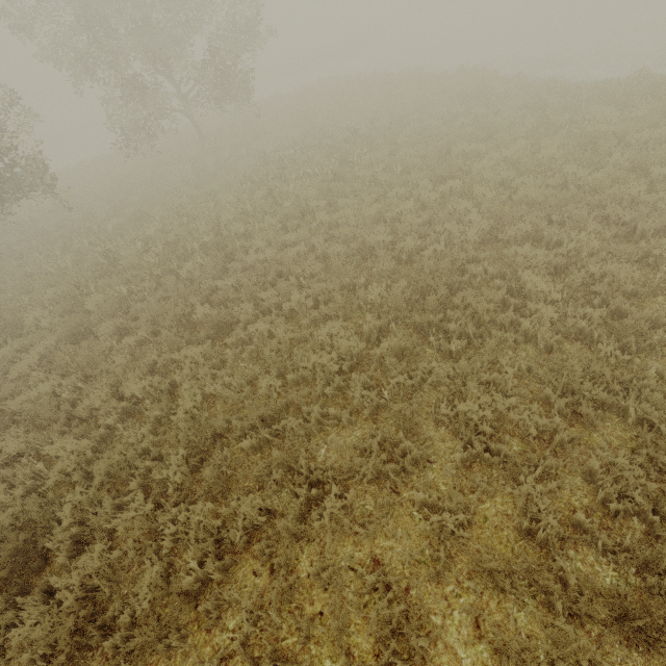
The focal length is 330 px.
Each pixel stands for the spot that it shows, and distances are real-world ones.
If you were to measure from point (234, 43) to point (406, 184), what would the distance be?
1711 cm

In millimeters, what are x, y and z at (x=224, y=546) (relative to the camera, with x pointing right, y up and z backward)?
(-1378, -2709, -4219)

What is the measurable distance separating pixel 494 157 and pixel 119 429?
1124 centimetres

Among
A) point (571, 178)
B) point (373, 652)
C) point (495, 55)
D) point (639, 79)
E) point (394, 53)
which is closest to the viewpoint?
point (373, 652)

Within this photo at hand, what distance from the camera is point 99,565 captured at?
3904 millimetres

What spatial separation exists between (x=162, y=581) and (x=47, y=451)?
324 centimetres

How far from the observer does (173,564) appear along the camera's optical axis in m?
4.21

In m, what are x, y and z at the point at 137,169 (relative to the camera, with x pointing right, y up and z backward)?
(-11.87, 9.97, -20.25)

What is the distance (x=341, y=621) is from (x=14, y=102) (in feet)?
67.0

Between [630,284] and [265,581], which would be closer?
[265,581]

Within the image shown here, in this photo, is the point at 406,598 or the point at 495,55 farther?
the point at 495,55

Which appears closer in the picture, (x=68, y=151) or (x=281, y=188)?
(x=281, y=188)

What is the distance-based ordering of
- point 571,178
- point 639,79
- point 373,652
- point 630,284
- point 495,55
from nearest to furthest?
point 373,652 < point 630,284 < point 571,178 < point 639,79 < point 495,55

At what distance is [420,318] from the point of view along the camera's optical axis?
5.61 metres

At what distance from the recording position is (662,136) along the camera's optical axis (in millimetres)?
8273

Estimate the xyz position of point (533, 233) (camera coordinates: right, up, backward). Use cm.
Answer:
(415, 206, -689)

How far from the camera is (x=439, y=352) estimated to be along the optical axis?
219 inches

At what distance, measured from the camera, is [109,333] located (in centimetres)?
804

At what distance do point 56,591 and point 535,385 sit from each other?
6.60 m

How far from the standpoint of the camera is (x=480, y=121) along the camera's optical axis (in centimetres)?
1222

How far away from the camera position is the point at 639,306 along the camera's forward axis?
5.20 m

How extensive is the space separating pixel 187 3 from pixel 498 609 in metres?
28.6

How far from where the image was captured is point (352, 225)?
8.72 meters
